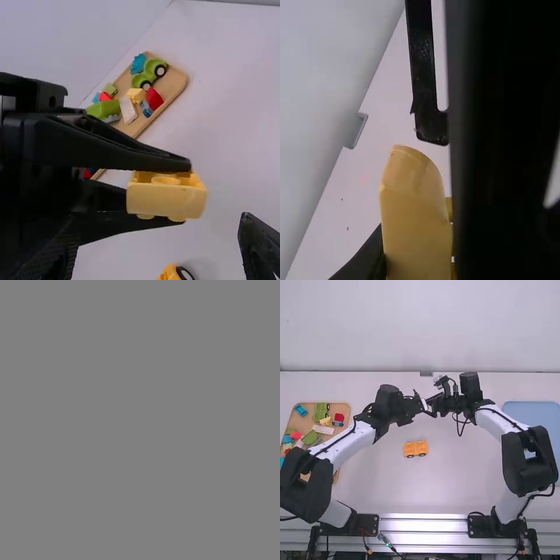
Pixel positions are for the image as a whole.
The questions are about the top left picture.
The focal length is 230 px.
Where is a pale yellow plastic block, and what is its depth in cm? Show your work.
Location: (167, 201)
Edge pixels: (126, 196), (206, 196)
Size in the image = 206 - 126 = 80 px
True size ~ 3.4 cm
Depth = focal length * true size / size in the image = 230 * 3.4 / 80 = 9.8 cm
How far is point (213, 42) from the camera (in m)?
0.478
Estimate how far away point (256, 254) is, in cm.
7.8
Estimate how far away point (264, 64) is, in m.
0.362
